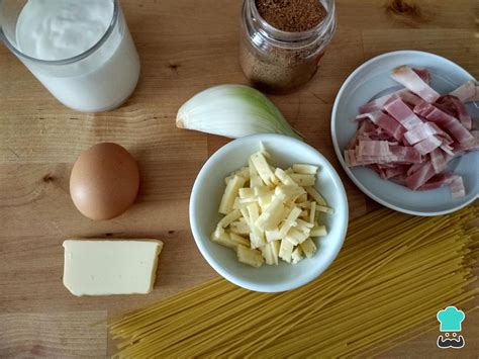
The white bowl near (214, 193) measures 11.6 centimeters across.
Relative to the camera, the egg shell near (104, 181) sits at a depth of 55.2 centimeters.
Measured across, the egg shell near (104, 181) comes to 5.1 centimeters.
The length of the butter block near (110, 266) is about 7.0 centimeters.
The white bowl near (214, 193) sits 56.3 centimeters from the camera.
